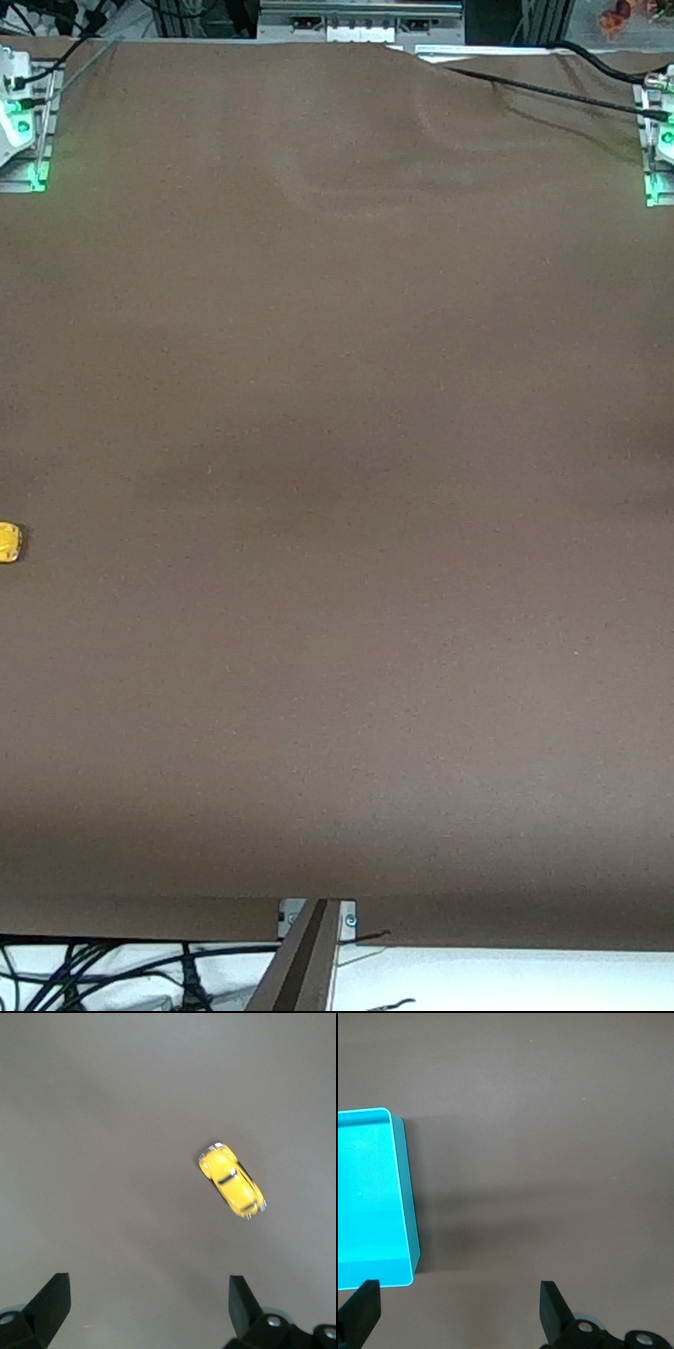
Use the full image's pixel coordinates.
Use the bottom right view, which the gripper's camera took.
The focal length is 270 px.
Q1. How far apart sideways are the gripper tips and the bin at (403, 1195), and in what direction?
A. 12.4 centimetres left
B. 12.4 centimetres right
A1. A

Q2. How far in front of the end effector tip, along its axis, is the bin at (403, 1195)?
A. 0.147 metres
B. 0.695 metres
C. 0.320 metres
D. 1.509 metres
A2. C

